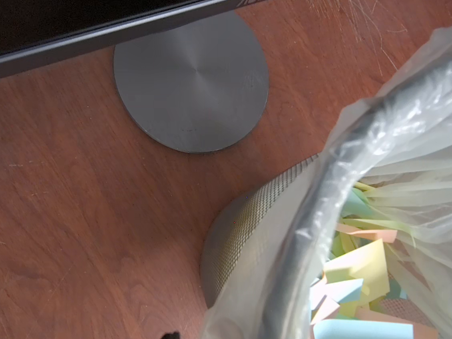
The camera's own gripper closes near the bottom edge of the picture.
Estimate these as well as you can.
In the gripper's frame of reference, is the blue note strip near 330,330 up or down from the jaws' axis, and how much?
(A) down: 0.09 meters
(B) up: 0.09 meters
A
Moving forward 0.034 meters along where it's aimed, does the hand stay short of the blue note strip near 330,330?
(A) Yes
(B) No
A
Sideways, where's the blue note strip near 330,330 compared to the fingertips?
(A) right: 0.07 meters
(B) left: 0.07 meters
A
